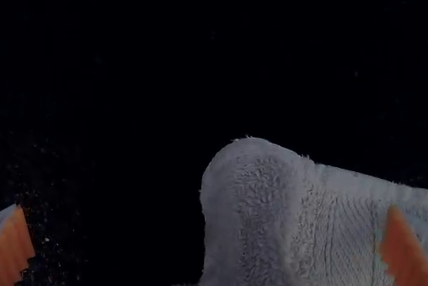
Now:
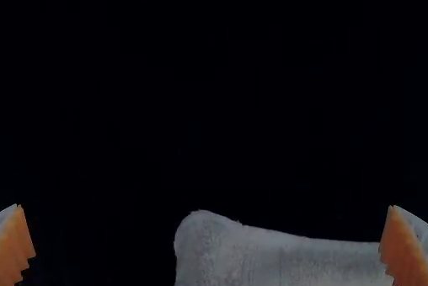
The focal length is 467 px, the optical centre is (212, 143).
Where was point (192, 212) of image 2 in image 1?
[235, 140]
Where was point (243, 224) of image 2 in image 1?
[316, 163]
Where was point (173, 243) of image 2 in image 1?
[200, 193]
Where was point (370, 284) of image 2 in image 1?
out of view
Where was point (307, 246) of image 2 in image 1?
[412, 201]
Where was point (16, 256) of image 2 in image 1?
on the gripper
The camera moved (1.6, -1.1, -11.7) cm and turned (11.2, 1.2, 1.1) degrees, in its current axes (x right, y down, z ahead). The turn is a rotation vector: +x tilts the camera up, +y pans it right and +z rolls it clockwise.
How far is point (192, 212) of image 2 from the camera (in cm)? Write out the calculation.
In image 1: (235, 140)
Lens distortion: small
Corrected for the turn = (235, 140) rotated by (-11.2, -1.2, -1.1) degrees = (226, 232)
Parallax in x = 226 − 192 = 34 px
Pixels from centre = 226 − 212 = 14 px
Depth = (focal length × move right − pixels from centre × move ahead) / parallax = (467 × 1.6 − 14 × (-11.7)) / 34 = (747.2 − (-163.8)) / 34 = 911 / 34 = 26.8 cm
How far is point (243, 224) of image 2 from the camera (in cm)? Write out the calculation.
In image 1: (316, 163)
Lens distortion: small
Corrected for the turn = (316, 163) rotated by (-11.2, -1.2, -1.1) degrees = (310, 254)
Parallax in x = 310 − 243 = 67 px
Pixels from centre = 310 − 212 = 98 px
Depth = (focal length × move right − pixels from centre × move ahead) / parallax = (467 × 1.6 − 98 × (-11.7)) / 67 = (747.2 − (-1146.6)) / 67 = 1893.8 / 67 = 28.3 cm
